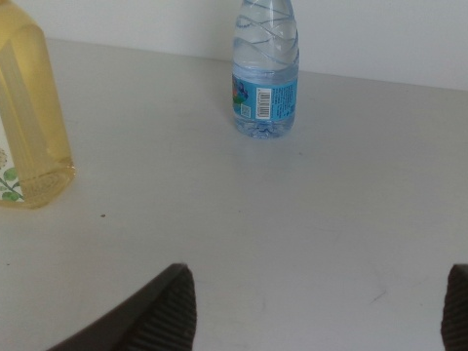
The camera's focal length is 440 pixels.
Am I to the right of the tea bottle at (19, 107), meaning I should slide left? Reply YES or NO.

YES

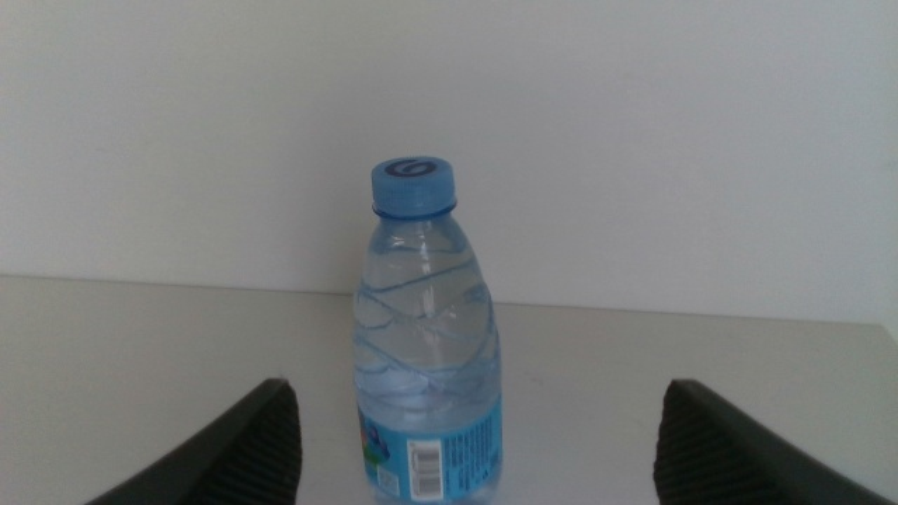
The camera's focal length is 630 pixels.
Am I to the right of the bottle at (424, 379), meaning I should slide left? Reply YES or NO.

YES

